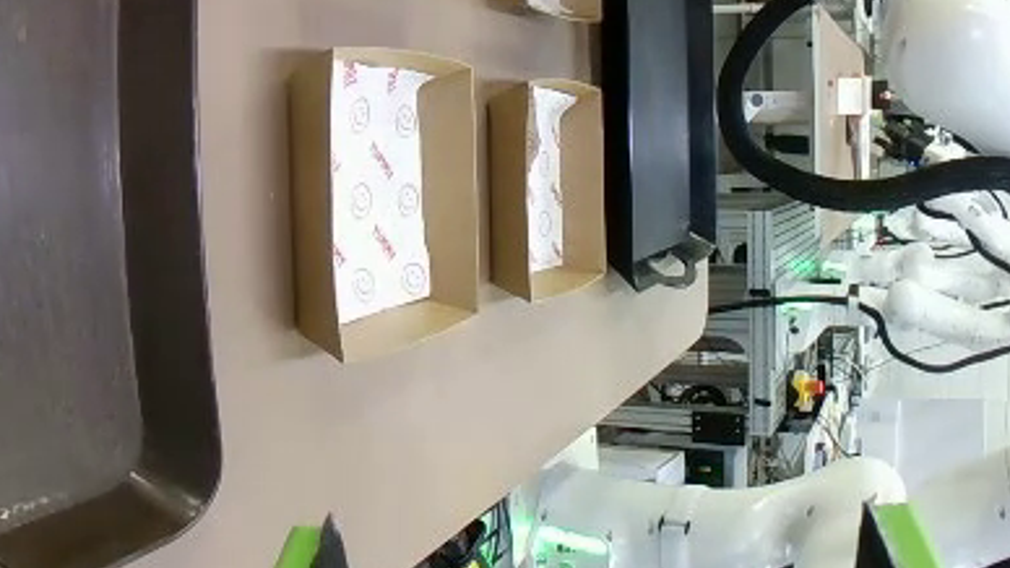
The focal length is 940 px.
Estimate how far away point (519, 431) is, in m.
0.647
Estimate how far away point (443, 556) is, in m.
0.804
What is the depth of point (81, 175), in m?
0.303
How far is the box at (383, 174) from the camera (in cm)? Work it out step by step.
Physical size: about 15.5 cm
Edge pixels: (380, 49), (389, 351)
Size in the image = sqrt((389 - 380)^2 + (351 - 49)^2) = 302 px
Depth = focal length * physical size / size in the image = 940 * 15.5 / 302 = 48.2 cm
